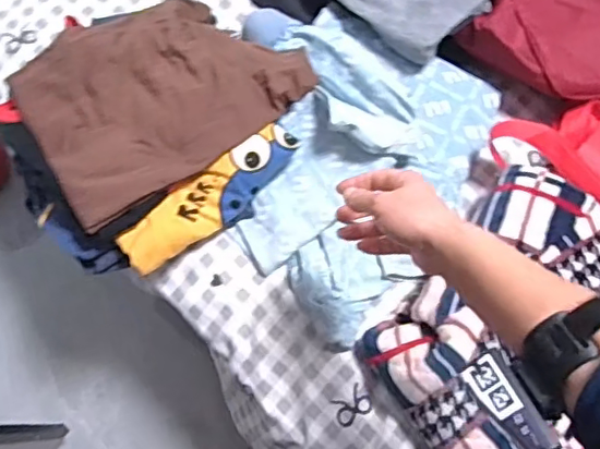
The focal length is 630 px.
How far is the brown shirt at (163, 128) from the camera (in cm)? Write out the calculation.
Edges: (59, 189), (302, 52)
Actual size ≈ 32.8 cm
Size in the image = √((302 - 59)² + (189 - 52)²) = 279 px
Depth = focal length × actual size / size in the image = 630 × 32.8 / 279 = 74.1 cm
